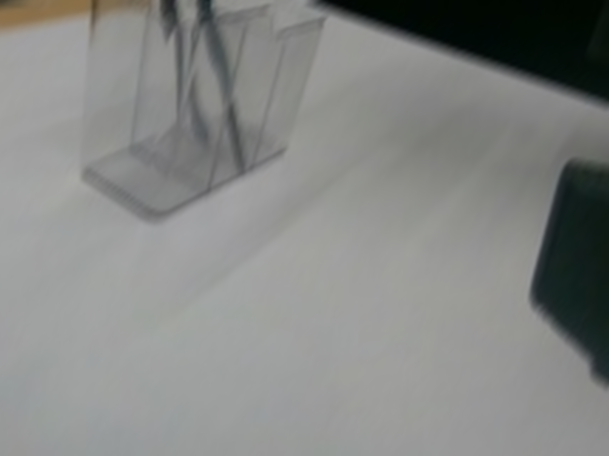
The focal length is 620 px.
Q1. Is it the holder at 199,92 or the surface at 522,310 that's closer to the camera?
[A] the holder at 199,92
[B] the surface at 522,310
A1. A

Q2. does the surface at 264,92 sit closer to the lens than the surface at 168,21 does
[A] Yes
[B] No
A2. B

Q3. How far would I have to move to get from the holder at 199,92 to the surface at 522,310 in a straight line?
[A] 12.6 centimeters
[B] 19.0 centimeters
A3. B

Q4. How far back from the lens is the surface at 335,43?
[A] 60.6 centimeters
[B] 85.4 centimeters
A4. A

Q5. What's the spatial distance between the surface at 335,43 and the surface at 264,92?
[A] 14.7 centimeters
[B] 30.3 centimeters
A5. B

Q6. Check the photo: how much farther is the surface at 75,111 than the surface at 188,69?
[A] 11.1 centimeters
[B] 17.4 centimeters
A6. A

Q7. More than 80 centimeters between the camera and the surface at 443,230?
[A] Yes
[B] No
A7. B

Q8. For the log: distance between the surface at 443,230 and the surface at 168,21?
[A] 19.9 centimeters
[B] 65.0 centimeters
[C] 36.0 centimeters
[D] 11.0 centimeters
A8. A

